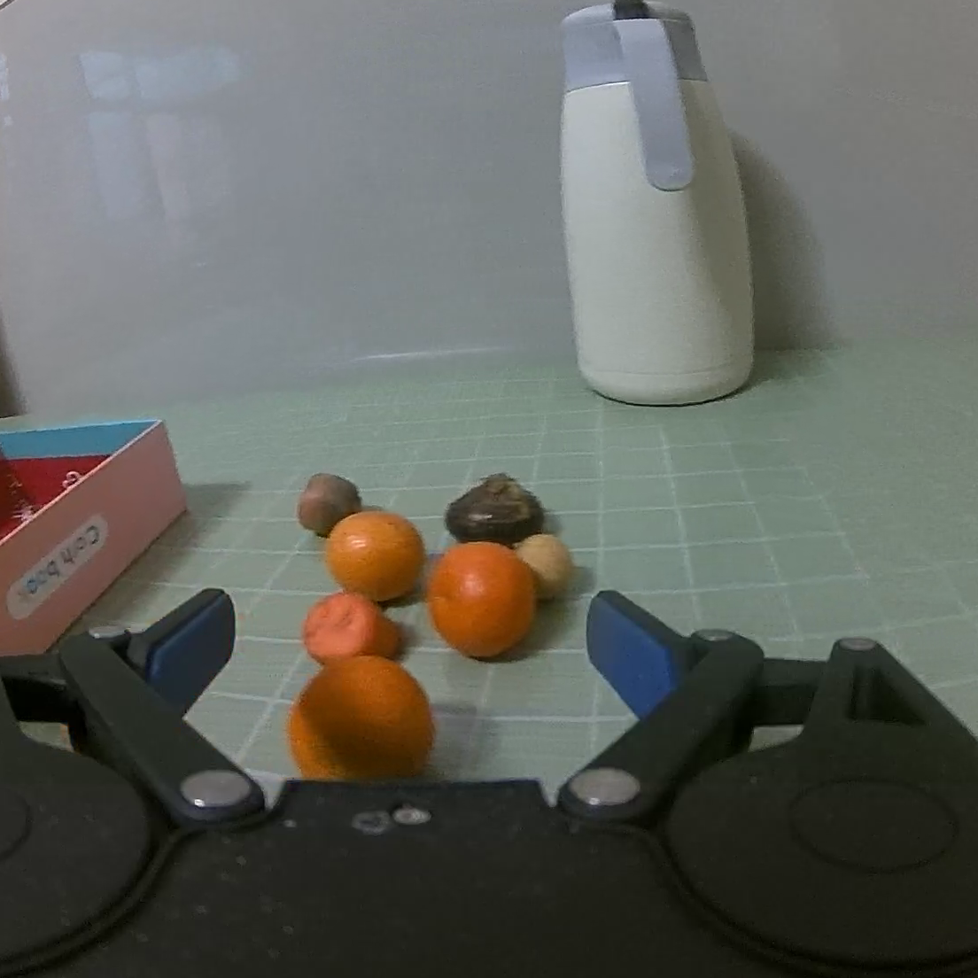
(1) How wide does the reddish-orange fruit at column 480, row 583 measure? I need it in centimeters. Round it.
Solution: 4 cm
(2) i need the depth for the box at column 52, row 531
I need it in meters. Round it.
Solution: 0.27 m
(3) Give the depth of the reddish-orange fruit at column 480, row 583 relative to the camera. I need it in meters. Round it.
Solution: 0.21 m
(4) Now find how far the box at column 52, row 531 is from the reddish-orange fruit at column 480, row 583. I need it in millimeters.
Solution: 195 mm
